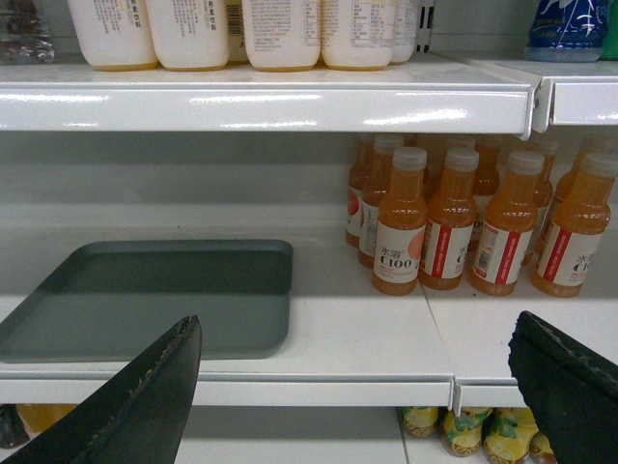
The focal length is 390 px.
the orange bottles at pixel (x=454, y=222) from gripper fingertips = 17.1in
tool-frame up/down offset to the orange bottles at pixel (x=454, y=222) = down: 6.3in
